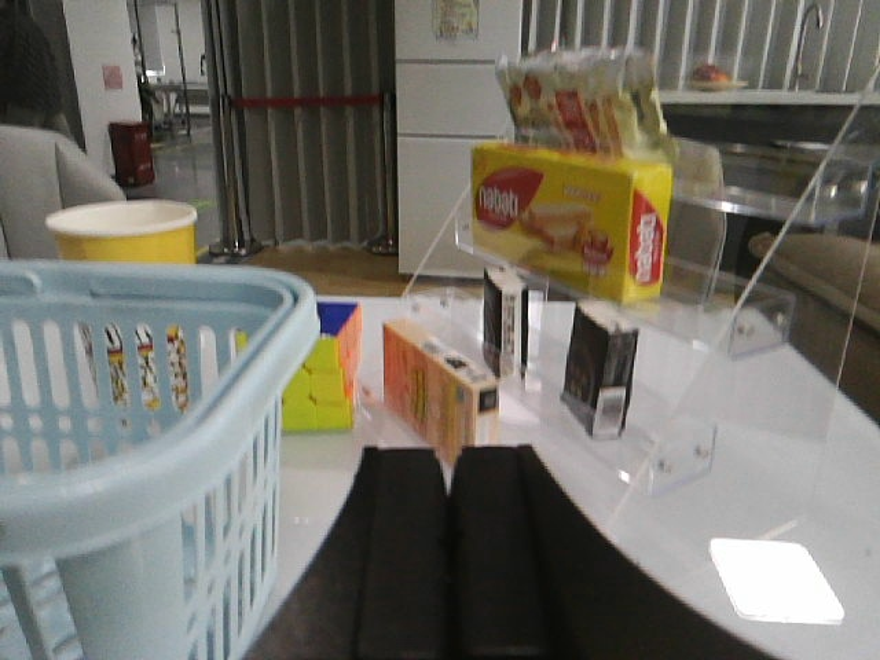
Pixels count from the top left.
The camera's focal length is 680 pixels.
- Measure how far the colour cube at (323, 369) and the tissue at (601, 369) are from each other. Use m. Number only.
= 0.25
- camera to the tissue distance pls
Use m. Number only.
= 0.43
- Find the depth of the orange box. Use m. Number only.
= 0.54
- How long is the tissue in reality in m? Number only.
= 0.08
- Measured side to side, is the tissue larger than 0.033 m? Answer yes or no.
= Yes.
